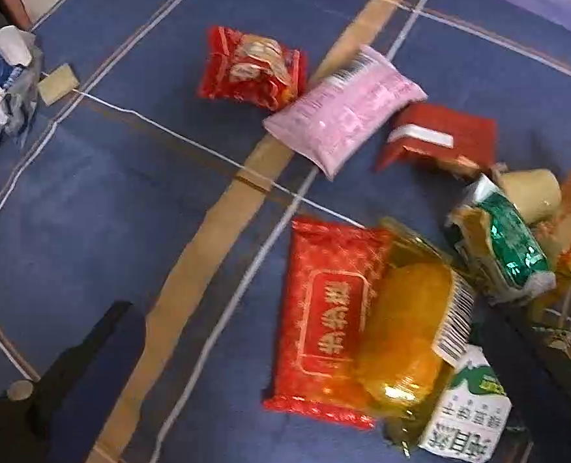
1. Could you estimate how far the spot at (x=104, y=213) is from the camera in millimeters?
roughly 272 mm
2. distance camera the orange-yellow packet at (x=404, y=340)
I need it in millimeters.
roughly 168 mm
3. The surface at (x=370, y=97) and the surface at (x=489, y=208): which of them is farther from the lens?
the surface at (x=370, y=97)
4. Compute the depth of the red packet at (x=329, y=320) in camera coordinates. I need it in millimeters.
roughly 217 mm
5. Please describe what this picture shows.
The picture shows an assortment of colorful wrapped packets scattered on a blue surface with white and tan stripes, with dark gripper fingers visible at the lower edges.
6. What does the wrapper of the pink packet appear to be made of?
The wrapper appears to be made of thin plastic film.
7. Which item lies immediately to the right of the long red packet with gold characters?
The orange-yellow packet
